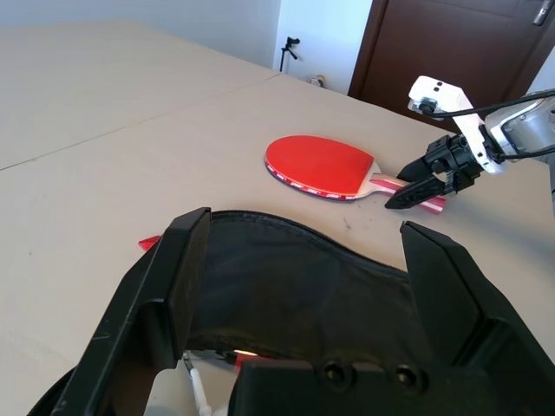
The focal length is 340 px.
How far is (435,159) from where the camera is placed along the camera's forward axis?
41.1 cm

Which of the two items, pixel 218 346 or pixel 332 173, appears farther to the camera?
pixel 332 173

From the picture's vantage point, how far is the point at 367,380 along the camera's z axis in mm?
59

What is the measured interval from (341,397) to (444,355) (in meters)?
0.051

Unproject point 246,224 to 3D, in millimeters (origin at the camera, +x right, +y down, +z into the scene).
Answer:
(-31, 14, 350)

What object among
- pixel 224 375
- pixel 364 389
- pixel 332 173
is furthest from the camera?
pixel 332 173

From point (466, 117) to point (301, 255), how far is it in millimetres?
231

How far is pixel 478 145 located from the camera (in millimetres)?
361

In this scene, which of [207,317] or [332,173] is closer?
[207,317]

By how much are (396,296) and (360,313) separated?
1.58 inches

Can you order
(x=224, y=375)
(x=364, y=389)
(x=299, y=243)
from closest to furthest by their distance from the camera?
(x=364, y=389) → (x=224, y=375) → (x=299, y=243)

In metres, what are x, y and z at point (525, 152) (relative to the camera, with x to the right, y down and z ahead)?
(0.249, -0.058, 0.341)

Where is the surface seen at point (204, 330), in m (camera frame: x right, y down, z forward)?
(-0.056, 0.093, 0.261)

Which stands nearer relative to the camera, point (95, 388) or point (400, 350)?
point (95, 388)

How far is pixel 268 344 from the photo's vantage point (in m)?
0.259

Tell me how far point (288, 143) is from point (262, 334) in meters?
0.325

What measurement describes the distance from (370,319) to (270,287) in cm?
8.9

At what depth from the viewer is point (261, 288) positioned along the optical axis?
0.982 feet

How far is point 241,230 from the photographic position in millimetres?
343

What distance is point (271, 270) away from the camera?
12.33 inches

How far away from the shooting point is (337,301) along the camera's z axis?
29.9 cm

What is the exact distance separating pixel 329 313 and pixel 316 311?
0.034 ft

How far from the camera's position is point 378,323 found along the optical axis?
0.936ft
